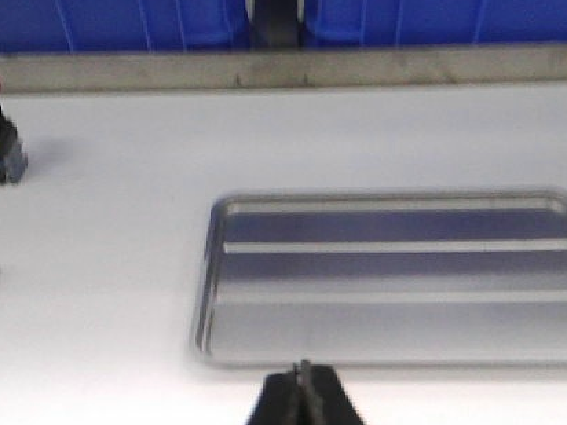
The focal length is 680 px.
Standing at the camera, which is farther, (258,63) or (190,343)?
(258,63)

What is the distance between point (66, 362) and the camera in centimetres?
36.1

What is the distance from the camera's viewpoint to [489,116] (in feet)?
1.750

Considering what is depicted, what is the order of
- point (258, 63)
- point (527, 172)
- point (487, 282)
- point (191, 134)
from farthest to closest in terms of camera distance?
point (258, 63) → point (191, 134) → point (527, 172) → point (487, 282)

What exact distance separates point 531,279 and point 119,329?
0.238 metres

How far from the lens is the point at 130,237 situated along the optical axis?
43.7 cm

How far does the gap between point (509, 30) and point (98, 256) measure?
1.201 ft

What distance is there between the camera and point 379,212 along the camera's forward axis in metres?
0.443

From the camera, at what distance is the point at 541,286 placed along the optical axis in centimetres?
38.7

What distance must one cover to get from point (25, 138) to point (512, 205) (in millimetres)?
364

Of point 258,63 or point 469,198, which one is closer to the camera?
point 469,198

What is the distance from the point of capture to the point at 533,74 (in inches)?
22.27

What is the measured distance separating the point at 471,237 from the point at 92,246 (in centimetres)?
23.8

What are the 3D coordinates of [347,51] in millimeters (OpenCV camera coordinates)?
(52, -131, 559)

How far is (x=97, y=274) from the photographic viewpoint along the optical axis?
412 mm

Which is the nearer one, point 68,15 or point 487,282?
point 487,282

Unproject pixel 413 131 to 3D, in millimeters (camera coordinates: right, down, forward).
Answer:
(100, -62, 521)

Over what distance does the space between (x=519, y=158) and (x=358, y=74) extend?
154 mm

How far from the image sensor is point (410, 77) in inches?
22.41

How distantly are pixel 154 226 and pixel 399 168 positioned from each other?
0.578ft

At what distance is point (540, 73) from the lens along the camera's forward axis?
56.5 cm

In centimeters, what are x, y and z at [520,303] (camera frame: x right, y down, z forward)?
(13.3, 5.1, 37.9)

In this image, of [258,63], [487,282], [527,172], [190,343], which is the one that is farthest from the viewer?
[258,63]
